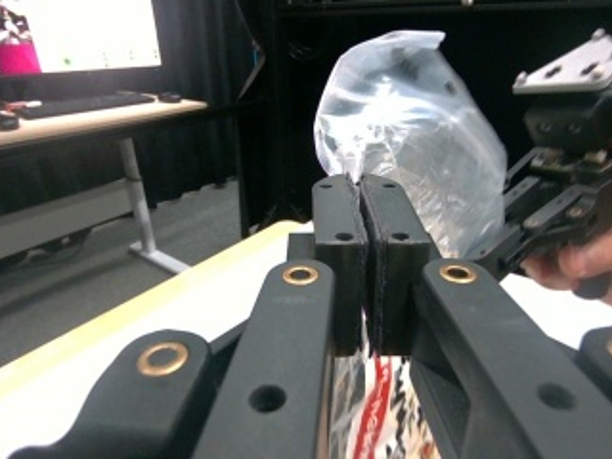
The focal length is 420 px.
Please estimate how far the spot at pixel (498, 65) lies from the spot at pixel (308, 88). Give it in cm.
62.2 centimetres
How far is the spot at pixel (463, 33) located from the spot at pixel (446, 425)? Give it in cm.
111.8 centimetres
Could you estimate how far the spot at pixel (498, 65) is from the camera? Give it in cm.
95.8 centimetres
